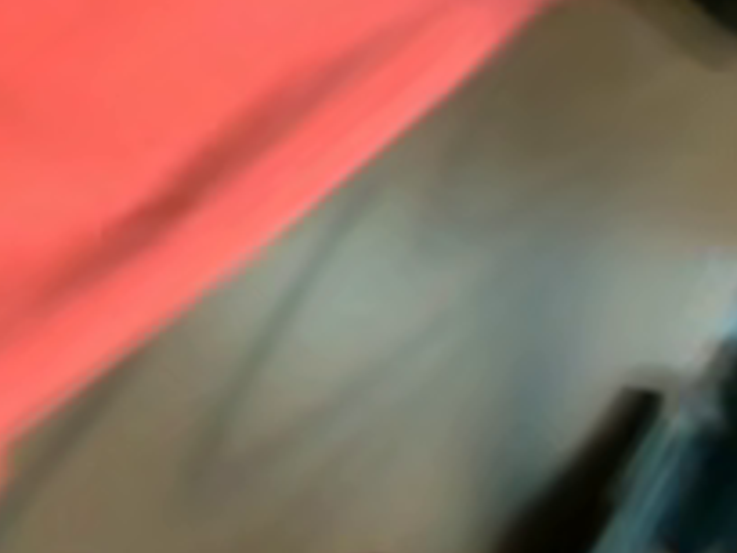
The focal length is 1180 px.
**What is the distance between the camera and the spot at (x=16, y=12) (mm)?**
approx. 232 millimeters

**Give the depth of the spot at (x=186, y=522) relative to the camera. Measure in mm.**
approx. 310 millimeters

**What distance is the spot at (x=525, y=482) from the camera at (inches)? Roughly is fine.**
approx. 21 inches

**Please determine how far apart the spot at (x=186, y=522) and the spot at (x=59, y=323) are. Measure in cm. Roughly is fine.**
approx. 8 centimeters

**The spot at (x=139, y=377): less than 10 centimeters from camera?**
no

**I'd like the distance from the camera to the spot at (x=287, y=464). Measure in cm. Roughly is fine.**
approx. 35 centimeters

